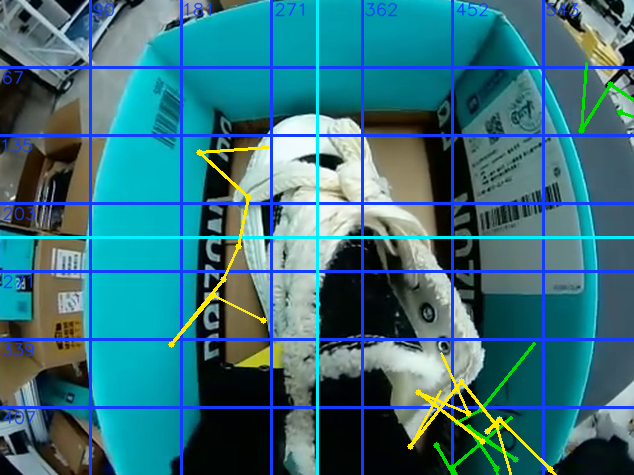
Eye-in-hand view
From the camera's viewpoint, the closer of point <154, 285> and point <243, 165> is point <154, 285>.
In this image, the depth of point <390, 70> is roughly fifteen centimetres.
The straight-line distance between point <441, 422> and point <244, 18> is thirty-one centimetres.
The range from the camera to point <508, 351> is eleven centimetres.
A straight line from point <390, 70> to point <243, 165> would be fifteen centimetres long.
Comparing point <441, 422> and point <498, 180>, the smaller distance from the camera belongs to point <498, 180>.
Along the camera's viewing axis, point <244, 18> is eleven centimetres out.
